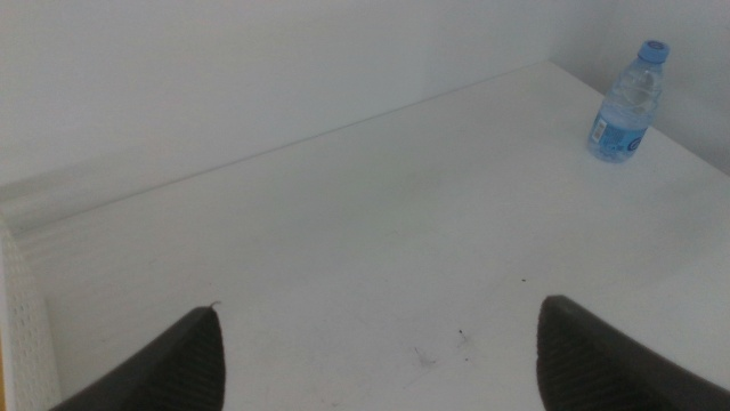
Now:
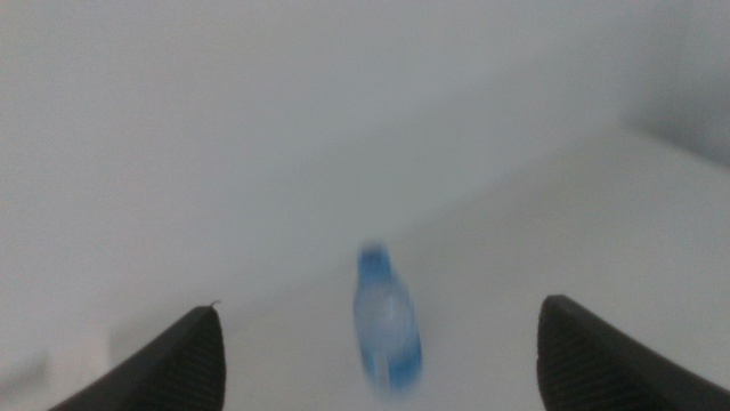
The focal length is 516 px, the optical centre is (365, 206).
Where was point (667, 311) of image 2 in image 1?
[556, 235]
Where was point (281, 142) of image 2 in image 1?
[209, 15]
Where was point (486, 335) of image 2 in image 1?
[393, 239]
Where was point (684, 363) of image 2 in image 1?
[562, 280]
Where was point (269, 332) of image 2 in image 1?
[179, 216]
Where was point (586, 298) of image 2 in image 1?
[489, 216]
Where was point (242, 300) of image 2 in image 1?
[152, 181]
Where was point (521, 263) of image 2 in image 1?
[436, 178]
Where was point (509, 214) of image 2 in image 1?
[432, 131]
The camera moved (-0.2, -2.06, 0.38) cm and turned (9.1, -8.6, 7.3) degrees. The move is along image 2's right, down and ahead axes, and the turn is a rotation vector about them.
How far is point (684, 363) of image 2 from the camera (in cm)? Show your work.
In image 1: (562, 280)
Lens distortion: small
Corrected for the turn = (562, 280) rotated by (-9.1, 8.6, -7.3) degrees = (680, 341)
Disparity in y = 341 - 363 = -22 px
Pixels from centre = 341 - 206 = 135 px
Depth = (focal length * move down - pixels from centre * move ahead) / disparity = (516 * (-2.06) - 135 * 0.38) / (-22) = (-1062.96 - 51.3) / (-22) = -1114.26 / (-22) = 50.6 cm
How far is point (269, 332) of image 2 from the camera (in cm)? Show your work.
In image 1: (179, 216)
Lens distortion: small
Corrected for the turn = (179, 216) rotated by (-9.1, 8.6, -7.3) degrees = (268, 315)
Disparity in y = 315 - 332 = -17 px
Pixels from centre = 315 - 206 = 109 px
Depth = (focal length * move down - pixels from centre * move ahead) / disparity = (516 * (-2.06) - 109 * 0.38) / (-17) = (-1062.96 - 41.42) / (-17) = -1104.38 / (-17) = 65.0 cm
